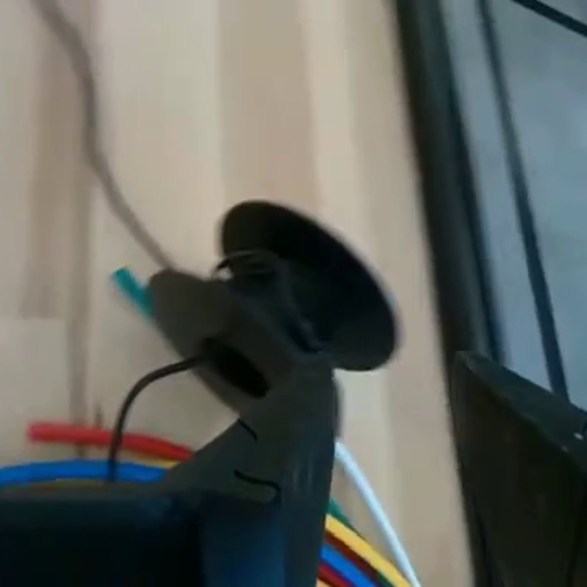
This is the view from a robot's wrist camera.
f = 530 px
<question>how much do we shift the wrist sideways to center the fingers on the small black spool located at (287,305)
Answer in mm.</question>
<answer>25 millimetres to the left</answer>
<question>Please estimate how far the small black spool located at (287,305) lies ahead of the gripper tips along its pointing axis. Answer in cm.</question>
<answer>around 3.5 centimetres</answer>
